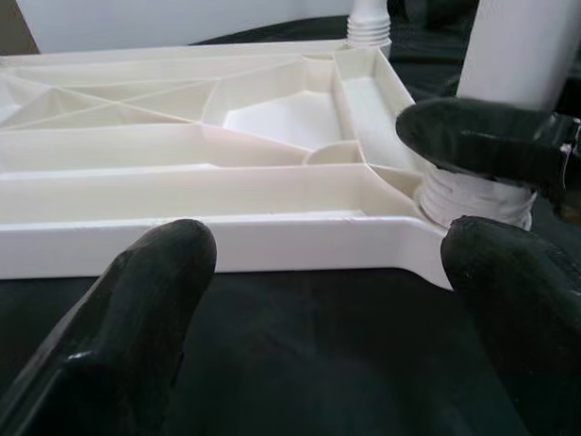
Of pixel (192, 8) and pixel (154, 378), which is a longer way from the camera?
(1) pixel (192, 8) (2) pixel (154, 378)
1
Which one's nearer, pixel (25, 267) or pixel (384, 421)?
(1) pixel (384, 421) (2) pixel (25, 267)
1
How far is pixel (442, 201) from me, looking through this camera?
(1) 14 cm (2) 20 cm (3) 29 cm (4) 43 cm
1
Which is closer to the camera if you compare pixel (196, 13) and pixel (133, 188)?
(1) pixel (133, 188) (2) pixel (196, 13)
1
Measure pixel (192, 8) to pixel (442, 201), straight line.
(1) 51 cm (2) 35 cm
1
